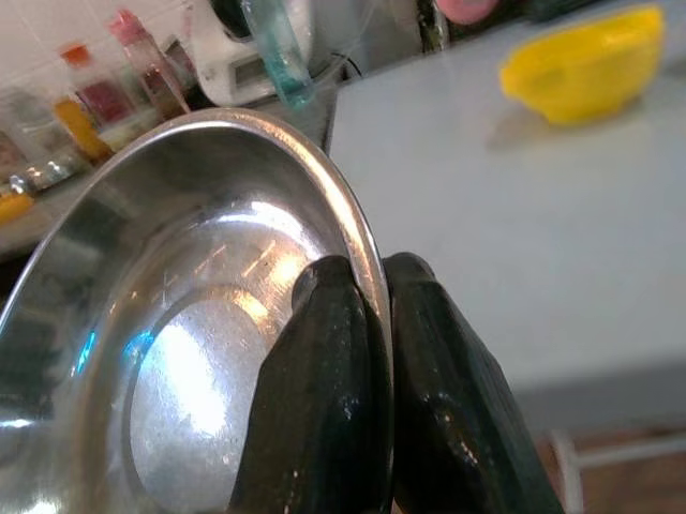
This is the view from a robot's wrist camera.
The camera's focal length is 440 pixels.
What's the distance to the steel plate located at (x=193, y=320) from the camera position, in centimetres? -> 15.3 cm
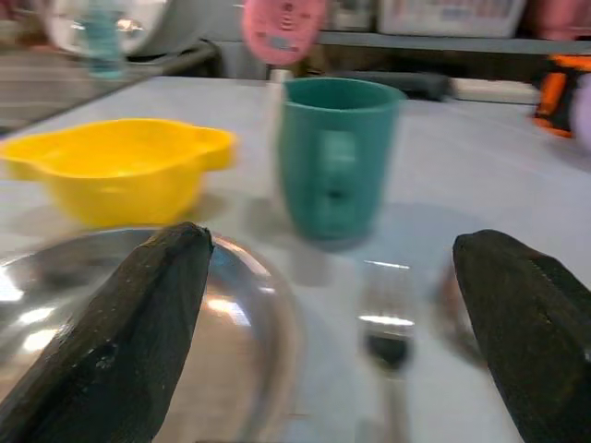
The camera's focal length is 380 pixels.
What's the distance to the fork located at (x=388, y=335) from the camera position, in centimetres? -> 18.0 cm
